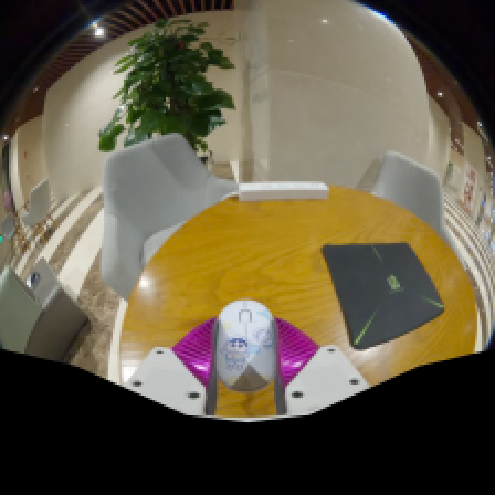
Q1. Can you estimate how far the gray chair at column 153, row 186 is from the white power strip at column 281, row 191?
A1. Around 69.9 centimetres, point to point.

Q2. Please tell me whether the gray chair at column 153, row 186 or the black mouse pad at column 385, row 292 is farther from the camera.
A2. I'd go with the gray chair.

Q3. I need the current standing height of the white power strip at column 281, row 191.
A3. I'd say 3.1 centimetres.

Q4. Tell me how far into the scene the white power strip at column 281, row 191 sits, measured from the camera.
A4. Roughly 46.2 centimetres.

